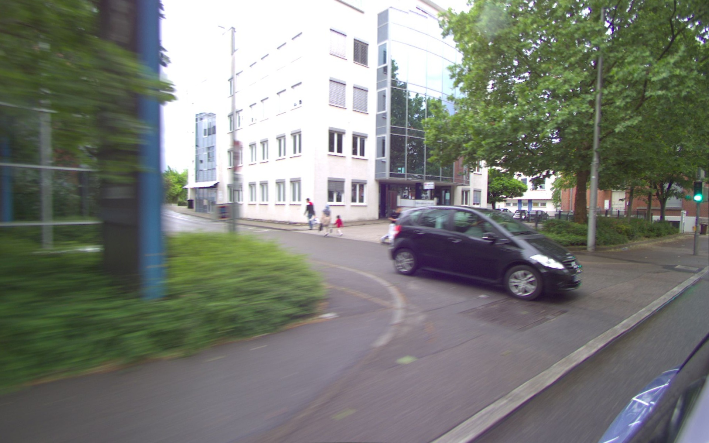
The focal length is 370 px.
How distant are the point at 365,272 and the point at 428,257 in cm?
140

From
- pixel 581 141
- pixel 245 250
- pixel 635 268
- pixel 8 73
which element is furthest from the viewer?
pixel 581 141

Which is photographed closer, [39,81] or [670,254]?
[39,81]

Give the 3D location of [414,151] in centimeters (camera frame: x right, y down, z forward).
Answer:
(788, -768, 4466)

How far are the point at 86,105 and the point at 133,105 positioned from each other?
360 mm

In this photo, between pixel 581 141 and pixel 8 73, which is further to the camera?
pixel 581 141

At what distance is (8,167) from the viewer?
26.5 feet

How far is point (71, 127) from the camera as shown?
21.2 ft

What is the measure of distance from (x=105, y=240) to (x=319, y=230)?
32.5 ft

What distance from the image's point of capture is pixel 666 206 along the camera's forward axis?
29386 millimetres

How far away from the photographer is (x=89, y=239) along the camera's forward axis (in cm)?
1136

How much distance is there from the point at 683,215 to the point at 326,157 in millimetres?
33461

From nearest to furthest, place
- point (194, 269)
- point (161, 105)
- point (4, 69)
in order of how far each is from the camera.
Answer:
point (4, 69), point (161, 105), point (194, 269)

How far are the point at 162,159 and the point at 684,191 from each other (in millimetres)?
35991

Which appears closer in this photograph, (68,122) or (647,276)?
(68,122)

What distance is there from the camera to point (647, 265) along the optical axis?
1107 centimetres

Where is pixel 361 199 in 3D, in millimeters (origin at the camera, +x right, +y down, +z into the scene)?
(948, -1302, 28706)

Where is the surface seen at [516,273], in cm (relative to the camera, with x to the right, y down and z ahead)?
(294, 96, 648)

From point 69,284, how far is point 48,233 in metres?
6.21

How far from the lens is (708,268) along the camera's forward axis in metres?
11.0

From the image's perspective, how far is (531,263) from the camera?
665cm

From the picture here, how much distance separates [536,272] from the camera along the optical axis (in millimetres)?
6268

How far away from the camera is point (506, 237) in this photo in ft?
22.0
